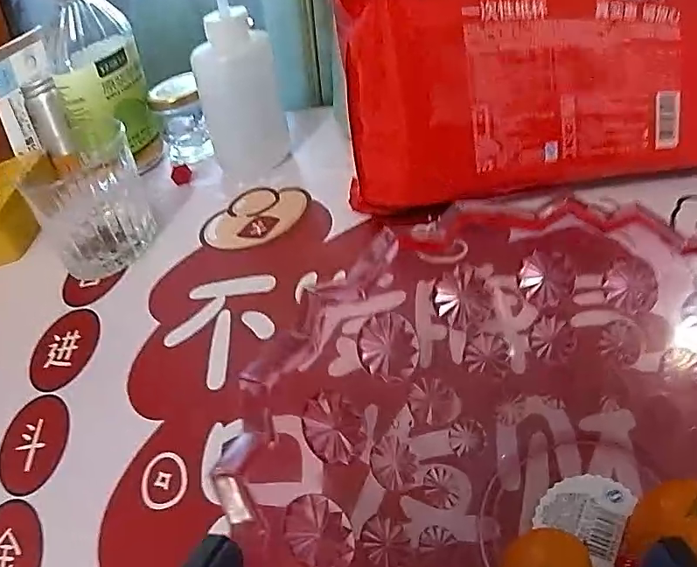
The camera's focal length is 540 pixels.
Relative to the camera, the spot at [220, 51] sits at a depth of 0.35 metres.
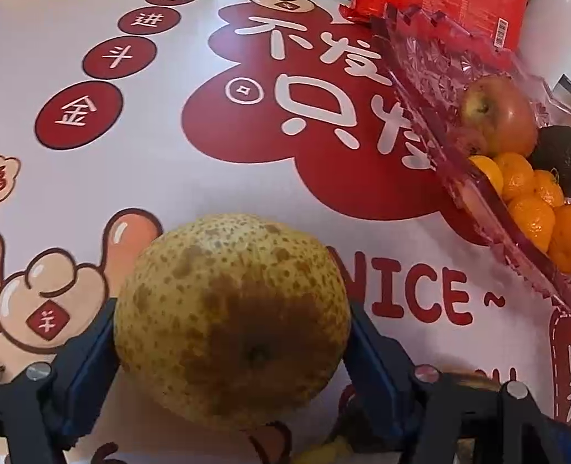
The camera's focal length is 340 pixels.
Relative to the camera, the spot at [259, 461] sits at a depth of 0.11 metres.
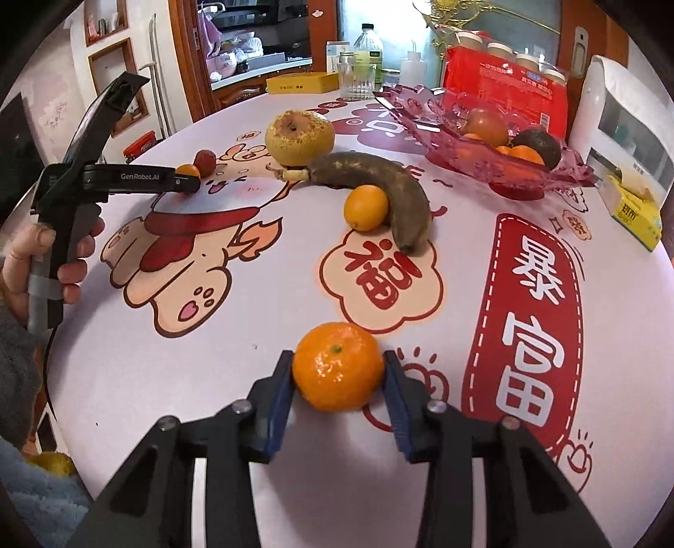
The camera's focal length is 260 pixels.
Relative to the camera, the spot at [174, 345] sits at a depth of 0.13 metres.
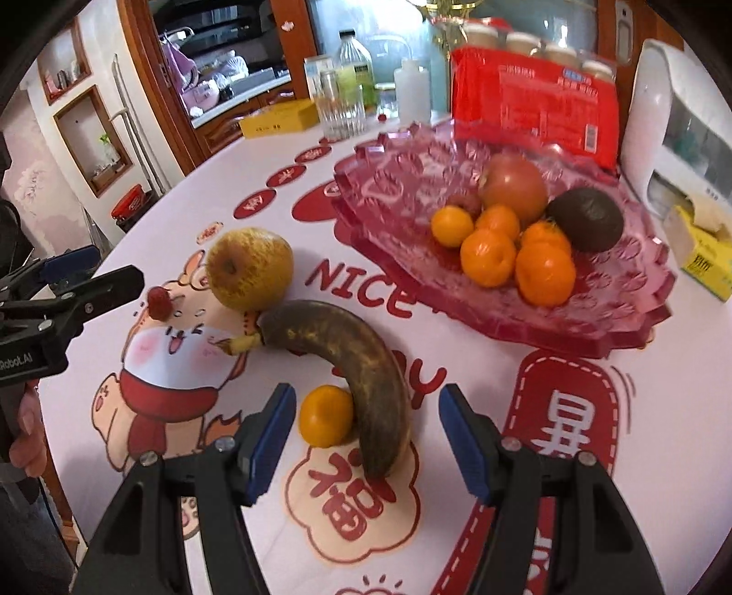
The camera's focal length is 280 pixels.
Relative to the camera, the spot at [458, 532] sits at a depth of 0.11 metres.
